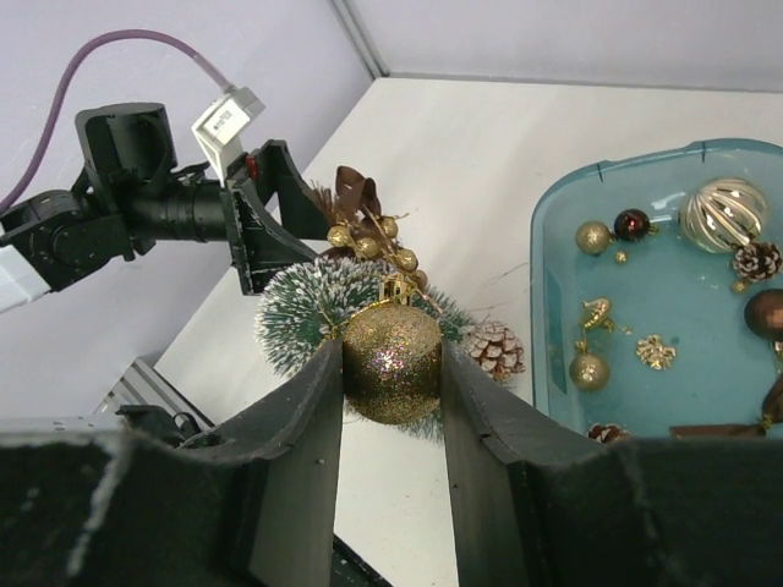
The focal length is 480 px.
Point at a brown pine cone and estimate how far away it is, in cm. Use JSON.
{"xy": [756, 262], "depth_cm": 44.5}
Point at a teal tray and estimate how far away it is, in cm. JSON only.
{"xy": [669, 292], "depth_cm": 50.0}
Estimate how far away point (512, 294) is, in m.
0.582
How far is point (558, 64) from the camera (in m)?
0.741
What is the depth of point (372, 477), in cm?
53.9
